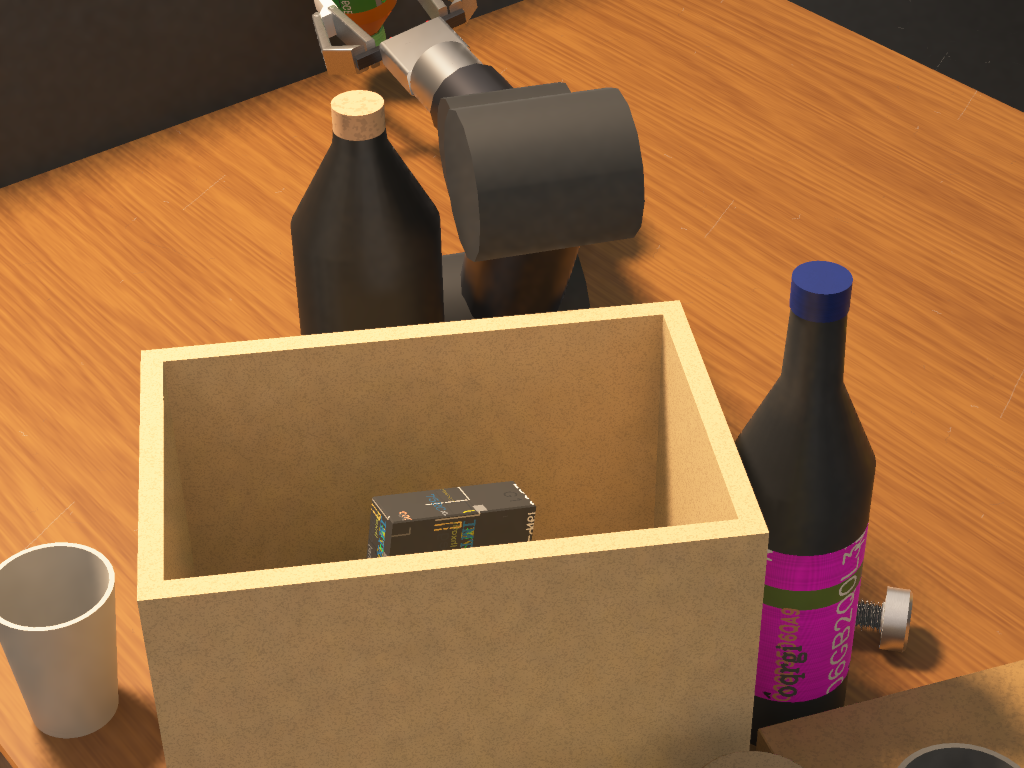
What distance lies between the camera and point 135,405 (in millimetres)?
1364

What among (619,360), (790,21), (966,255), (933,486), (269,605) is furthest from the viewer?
(790,21)

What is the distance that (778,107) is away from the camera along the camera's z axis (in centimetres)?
170.3

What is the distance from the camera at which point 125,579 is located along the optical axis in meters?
1.217

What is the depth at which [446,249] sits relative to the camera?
1.523m

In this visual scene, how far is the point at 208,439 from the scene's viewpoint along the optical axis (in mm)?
1068

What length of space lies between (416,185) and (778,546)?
0.298 metres

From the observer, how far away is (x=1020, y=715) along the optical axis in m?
1.063

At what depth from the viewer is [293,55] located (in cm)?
173.6

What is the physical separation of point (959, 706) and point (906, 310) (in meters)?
0.448

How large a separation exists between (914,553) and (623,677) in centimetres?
33.9

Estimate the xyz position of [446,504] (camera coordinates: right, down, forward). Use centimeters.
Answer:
(-3.5, 6.4, 101.3)

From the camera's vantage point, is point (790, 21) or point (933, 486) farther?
point (790, 21)

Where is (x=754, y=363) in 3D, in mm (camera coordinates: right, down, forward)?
(177, -15, 1395)

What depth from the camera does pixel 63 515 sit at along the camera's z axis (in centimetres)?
126.8

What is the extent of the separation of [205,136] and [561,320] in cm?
70.6

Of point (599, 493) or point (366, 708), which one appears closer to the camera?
point (366, 708)
